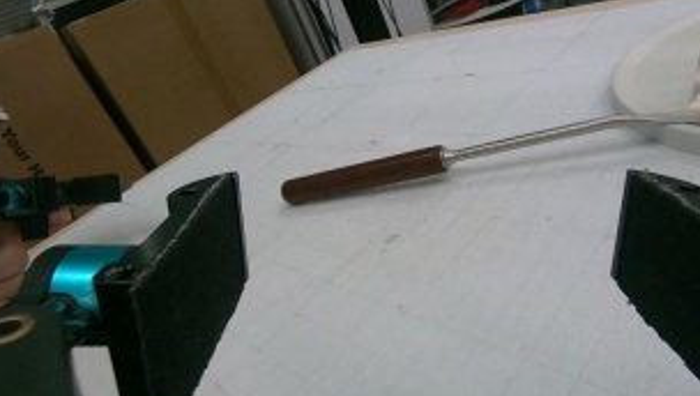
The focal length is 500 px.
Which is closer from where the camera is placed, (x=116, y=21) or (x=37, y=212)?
(x=37, y=212)

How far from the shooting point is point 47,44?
1.750 meters

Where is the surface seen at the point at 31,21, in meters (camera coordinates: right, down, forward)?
(-1.302, -0.723, 2.085)

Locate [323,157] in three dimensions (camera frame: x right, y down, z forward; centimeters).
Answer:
(-2.1, -3.4, 42.1)

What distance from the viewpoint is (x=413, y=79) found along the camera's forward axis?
1.657ft

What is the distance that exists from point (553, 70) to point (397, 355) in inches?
10.87

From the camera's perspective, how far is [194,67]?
2.005 meters

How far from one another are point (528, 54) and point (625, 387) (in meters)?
0.342

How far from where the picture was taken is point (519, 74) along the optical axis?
0.397 metres

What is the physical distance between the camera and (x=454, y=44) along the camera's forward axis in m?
0.544

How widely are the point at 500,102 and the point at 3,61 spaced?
185.9cm

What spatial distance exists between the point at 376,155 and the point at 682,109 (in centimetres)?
20.2

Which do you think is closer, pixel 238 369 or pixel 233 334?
pixel 238 369

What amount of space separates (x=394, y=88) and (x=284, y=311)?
11.95 inches

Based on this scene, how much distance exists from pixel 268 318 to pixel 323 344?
46mm

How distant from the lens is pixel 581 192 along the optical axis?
23.9 cm

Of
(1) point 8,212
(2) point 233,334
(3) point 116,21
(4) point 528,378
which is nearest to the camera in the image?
(4) point 528,378

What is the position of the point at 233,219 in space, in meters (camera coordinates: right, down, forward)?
(-0.022, 0.004, 0.097)

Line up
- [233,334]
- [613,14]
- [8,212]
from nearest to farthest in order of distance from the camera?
[233,334] → [8,212] → [613,14]

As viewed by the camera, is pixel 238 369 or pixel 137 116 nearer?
pixel 238 369

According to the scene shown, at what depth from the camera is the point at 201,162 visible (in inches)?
21.94

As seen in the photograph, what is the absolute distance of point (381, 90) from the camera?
1.684 feet

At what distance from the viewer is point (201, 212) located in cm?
8.4
